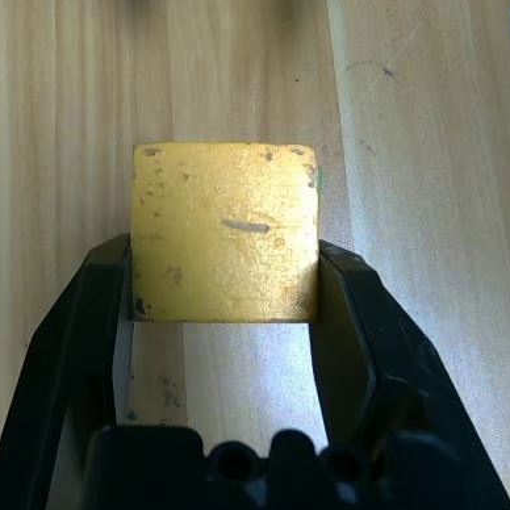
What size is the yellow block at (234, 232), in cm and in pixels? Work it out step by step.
True span ≈ 3.9 cm
Edge pixels: (132, 232), (316, 232)
Span in the image = 316 - 132 = 184 px
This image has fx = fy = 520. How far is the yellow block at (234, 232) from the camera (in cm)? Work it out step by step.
Distance = focal length · true span / span in the image = 520 · 3.9 / 184 = 11.0 cm
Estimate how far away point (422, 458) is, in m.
0.061
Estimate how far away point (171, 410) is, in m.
0.227
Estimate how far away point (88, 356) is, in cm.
7.8
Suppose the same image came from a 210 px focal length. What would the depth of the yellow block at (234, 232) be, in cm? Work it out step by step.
Distance = focal length · true span / span in the image = 210 · 3.9 / 184 = 4.5 cm
